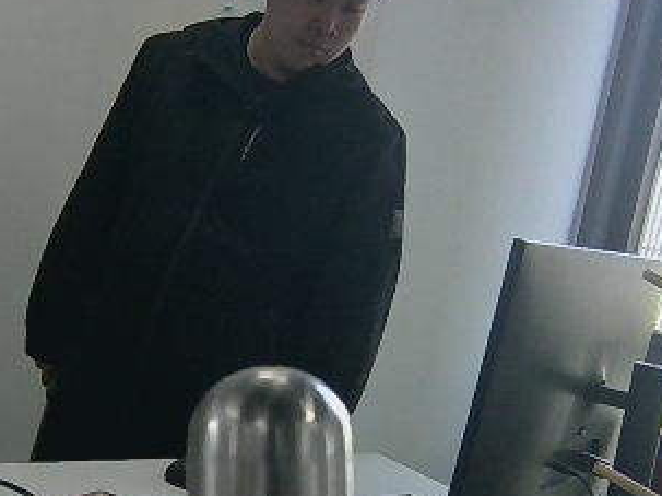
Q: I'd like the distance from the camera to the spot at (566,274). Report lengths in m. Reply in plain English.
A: That's 1.06 m.
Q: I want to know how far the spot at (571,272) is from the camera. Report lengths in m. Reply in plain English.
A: Maybe 1.07 m.
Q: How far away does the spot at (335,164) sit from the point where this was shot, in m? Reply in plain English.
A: About 1.55 m.
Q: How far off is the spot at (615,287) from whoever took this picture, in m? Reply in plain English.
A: The spot at (615,287) sits about 1.18 m away.
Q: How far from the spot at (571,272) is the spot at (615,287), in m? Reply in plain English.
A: Close to 0.13 m.
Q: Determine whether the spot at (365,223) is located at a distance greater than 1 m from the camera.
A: Yep
